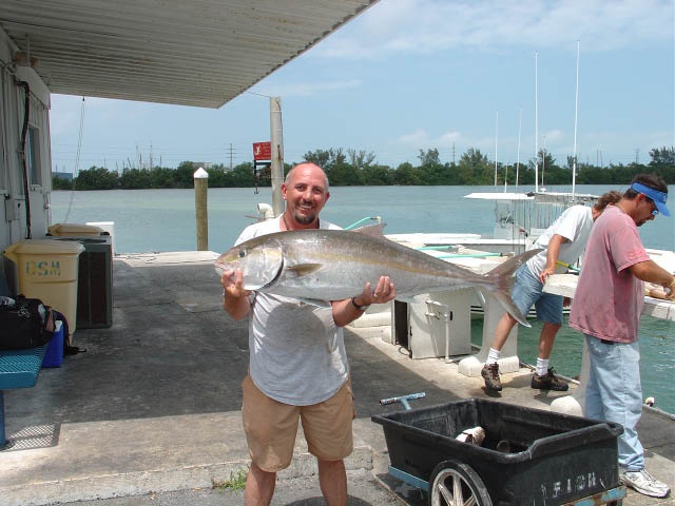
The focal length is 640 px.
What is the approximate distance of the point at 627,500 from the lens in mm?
3781

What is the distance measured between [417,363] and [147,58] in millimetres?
5821

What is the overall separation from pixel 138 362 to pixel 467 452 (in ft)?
12.9

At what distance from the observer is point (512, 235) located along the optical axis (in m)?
21.4

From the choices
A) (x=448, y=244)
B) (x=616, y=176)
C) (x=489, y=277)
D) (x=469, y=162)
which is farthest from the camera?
(x=469, y=162)

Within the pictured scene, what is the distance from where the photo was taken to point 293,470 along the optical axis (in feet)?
13.2

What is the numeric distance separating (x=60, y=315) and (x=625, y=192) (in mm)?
4976

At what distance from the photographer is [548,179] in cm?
5344

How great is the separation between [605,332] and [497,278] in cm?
109

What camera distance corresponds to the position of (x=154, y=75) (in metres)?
10.4

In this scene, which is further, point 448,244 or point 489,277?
point 448,244

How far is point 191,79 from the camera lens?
10.7 m

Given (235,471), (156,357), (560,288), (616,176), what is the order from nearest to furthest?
(235,471)
(560,288)
(156,357)
(616,176)

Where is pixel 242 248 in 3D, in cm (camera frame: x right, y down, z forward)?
(-40, -2, 270)

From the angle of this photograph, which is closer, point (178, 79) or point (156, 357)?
point (156, 357)

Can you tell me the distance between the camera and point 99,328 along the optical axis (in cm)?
752

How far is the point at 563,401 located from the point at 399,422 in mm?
1930

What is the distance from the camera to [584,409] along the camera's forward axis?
4246mm

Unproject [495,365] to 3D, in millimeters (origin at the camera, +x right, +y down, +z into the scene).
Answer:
(1380, 983, 5598)

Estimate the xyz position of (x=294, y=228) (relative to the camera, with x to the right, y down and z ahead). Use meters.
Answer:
(-0.20, -0.12, 3.04)

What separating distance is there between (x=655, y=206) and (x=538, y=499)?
2.05 meters

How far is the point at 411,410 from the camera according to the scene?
379 centimetres

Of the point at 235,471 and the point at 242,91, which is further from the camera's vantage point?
the point at 242,91
